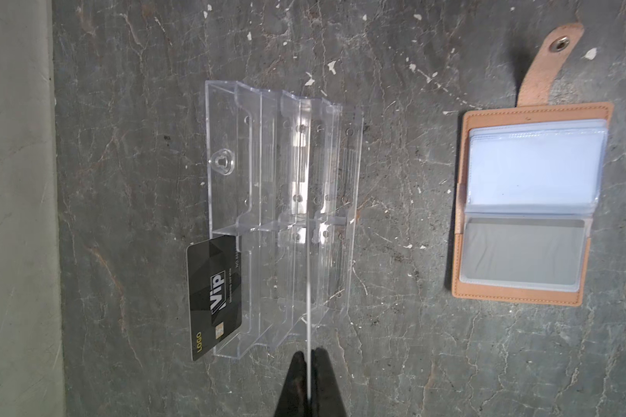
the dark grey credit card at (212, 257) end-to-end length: 82mm
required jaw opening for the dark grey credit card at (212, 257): 41mm
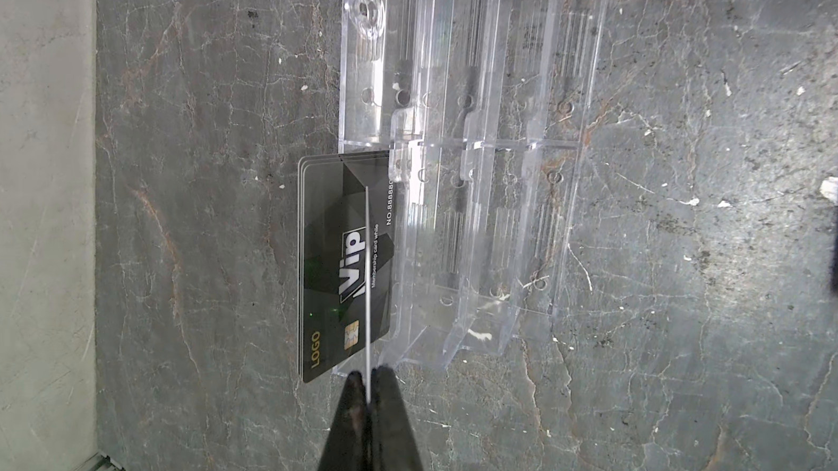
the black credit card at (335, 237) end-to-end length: 88mm
